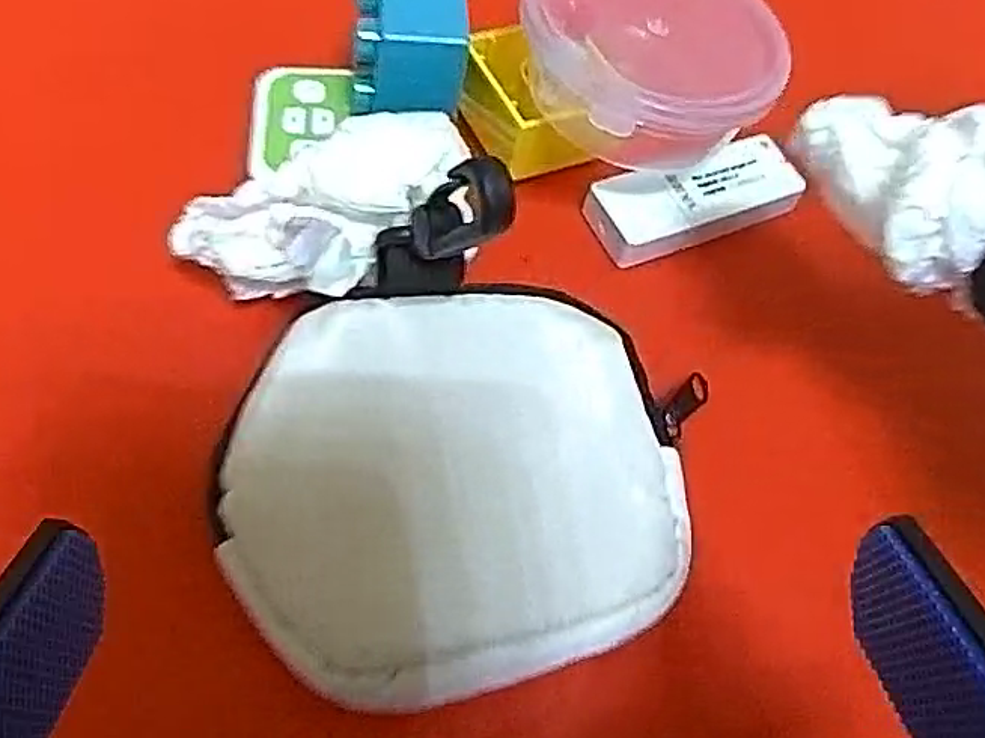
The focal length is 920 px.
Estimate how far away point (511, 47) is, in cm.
21.5
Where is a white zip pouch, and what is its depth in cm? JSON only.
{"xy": [452, 511], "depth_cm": 14.9}
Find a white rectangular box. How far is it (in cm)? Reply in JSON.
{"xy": [696, 202], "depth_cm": 21.2}
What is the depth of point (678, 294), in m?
0.206
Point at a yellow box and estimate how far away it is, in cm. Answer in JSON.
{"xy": [515, 104], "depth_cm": 20.9}
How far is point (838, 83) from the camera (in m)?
0.263
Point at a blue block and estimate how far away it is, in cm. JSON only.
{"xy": [414, 29], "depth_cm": 18.8}
